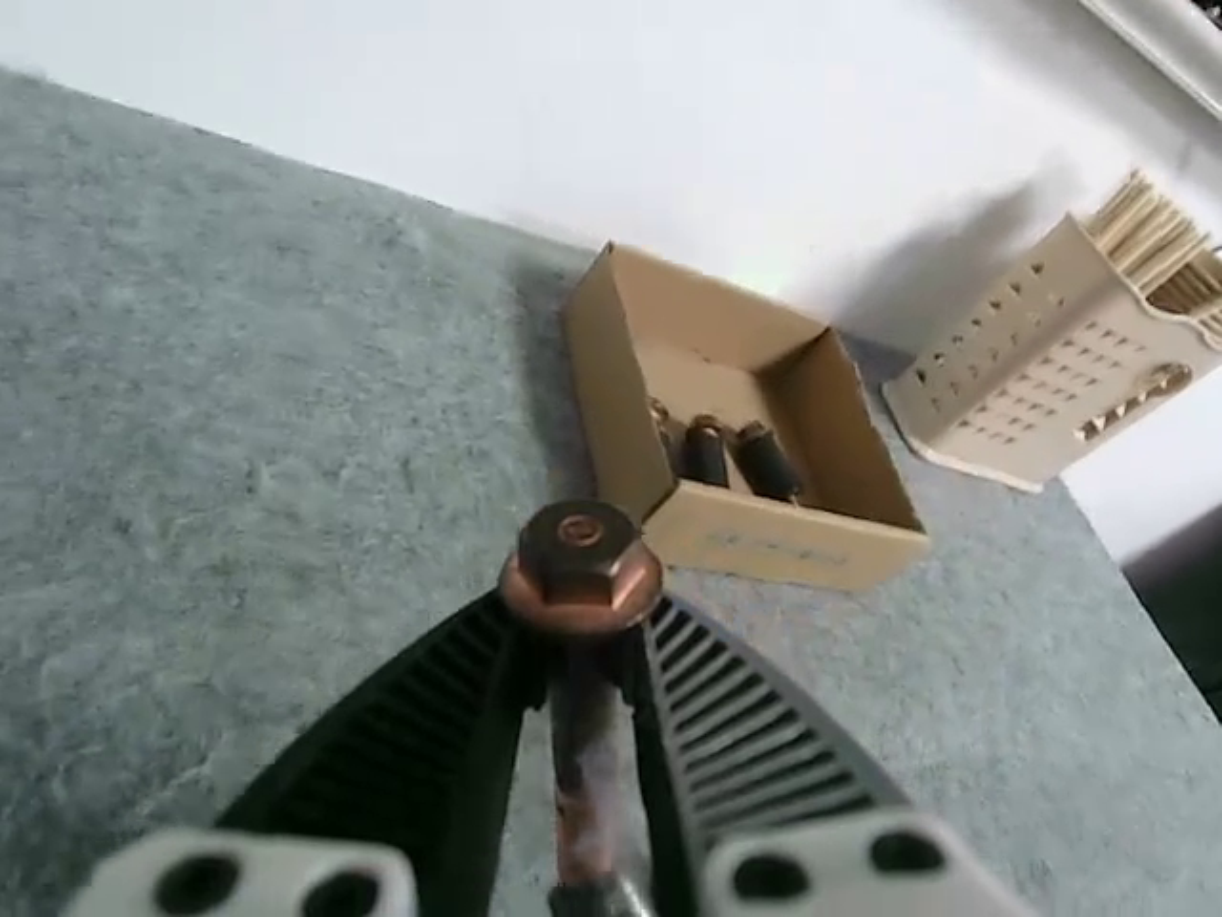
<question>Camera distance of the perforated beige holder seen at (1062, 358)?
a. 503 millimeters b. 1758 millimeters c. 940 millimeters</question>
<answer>a</answer>
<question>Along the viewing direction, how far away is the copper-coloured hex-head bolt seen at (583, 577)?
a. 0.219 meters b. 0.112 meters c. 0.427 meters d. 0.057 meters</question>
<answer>b</answer>
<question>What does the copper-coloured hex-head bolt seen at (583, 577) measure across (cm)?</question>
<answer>2.2 centimeters</answer>
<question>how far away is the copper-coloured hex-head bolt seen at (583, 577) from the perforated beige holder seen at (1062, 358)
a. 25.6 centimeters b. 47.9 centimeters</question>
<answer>b</answer>
